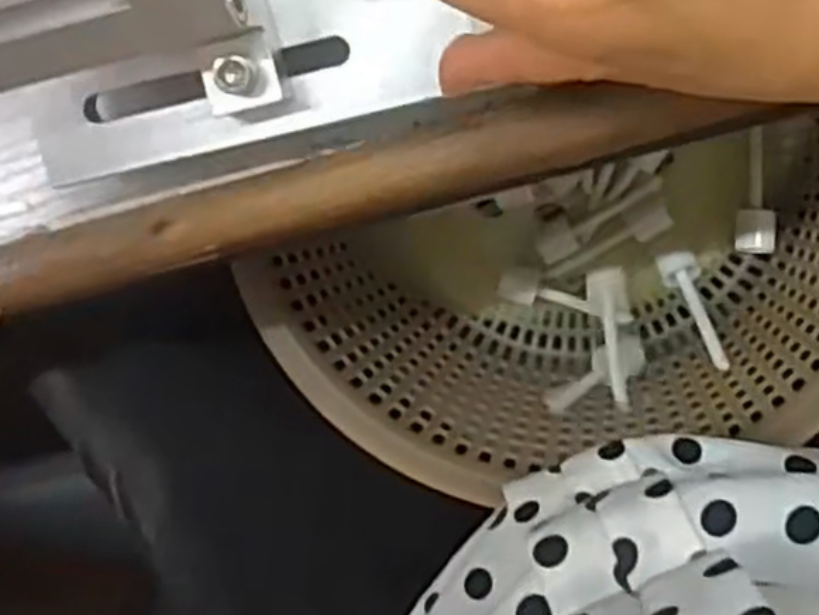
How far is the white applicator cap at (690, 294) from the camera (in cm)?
52.1
